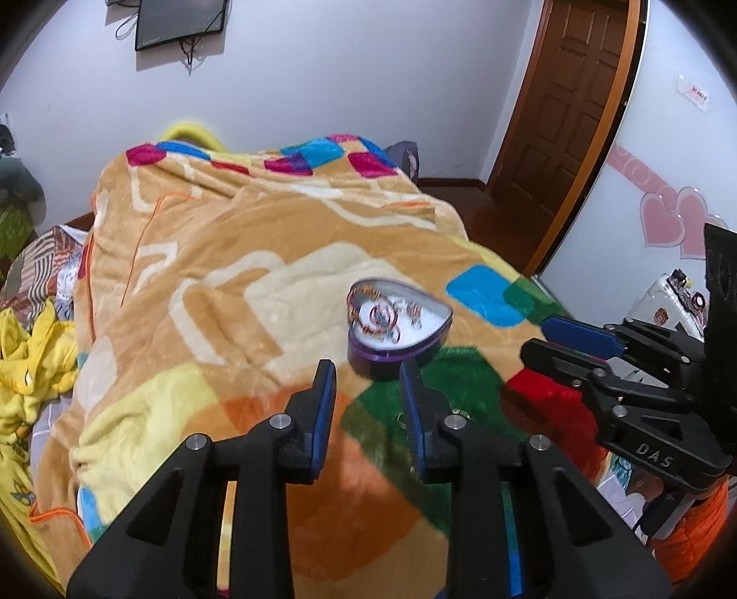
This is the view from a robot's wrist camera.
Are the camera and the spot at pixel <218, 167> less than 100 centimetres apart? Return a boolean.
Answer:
True
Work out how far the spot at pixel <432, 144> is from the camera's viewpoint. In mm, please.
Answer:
1657
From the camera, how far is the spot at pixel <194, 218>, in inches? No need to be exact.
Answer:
15
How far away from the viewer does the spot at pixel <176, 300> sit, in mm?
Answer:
246
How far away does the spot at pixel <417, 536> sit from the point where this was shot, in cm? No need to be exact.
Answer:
13
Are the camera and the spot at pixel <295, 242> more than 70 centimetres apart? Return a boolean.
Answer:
False
